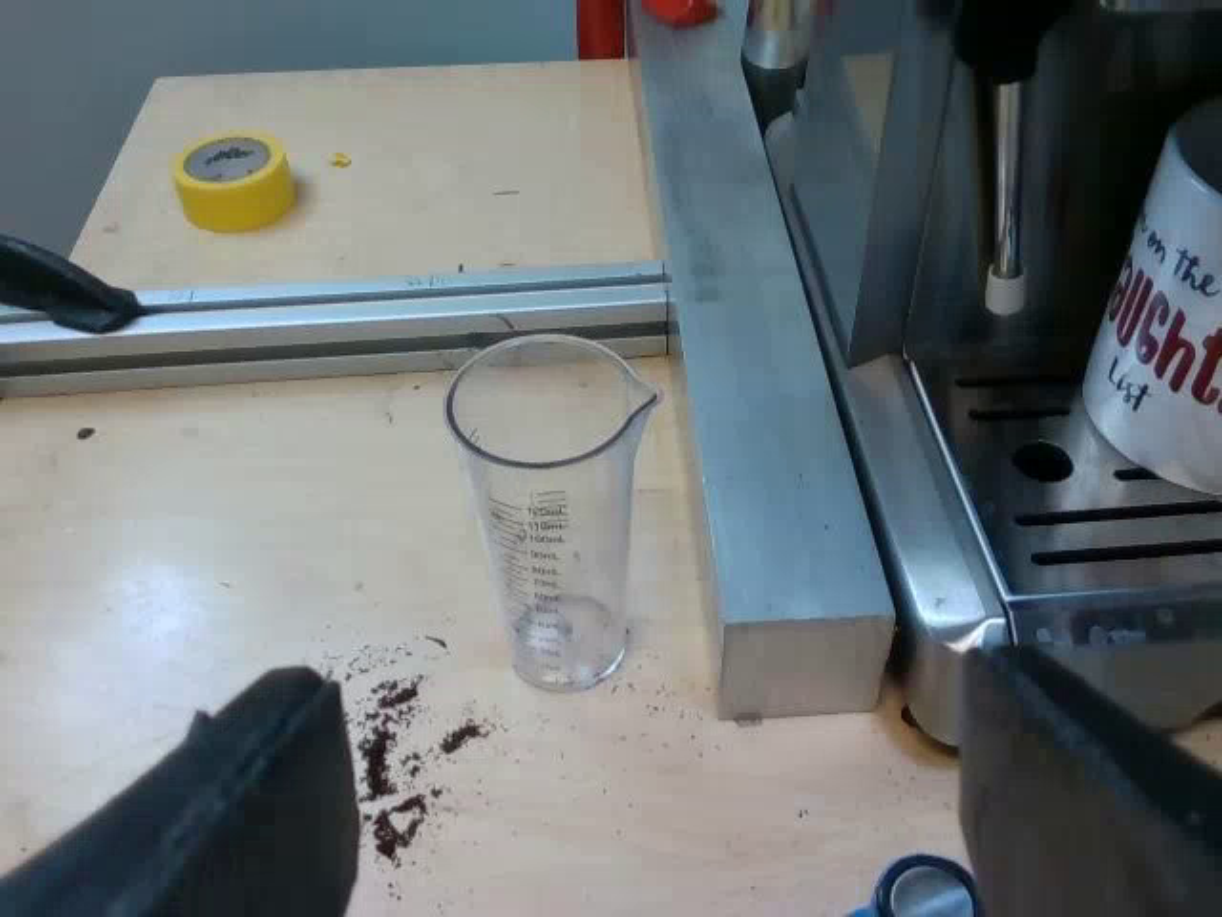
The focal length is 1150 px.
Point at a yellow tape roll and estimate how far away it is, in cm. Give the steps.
Location: (231, 176)
Edge pixels: (179, 196), (287, 169)
Apparent span = √((287 - 179)² + (196 - 169)²) = 111 px
Real span ≈ 5.2 cm
Depth = focal length · real span / apparent span = 1150 · 5.2 / 111 = 53.9 cm
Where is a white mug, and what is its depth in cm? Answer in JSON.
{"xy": [1152, 390], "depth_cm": 35.1}
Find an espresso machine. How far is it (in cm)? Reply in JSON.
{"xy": [965, 151], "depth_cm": 35.9}
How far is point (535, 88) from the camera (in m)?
0.657
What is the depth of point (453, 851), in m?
0.340
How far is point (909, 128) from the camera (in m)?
0.355
